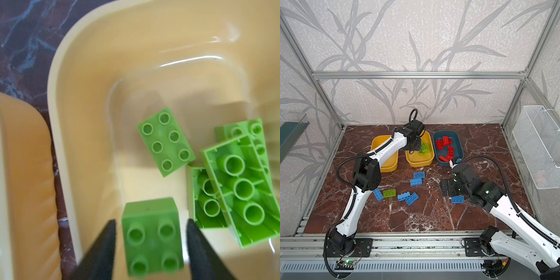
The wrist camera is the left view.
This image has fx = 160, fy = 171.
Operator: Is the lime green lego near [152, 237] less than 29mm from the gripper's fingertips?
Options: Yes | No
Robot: Yes
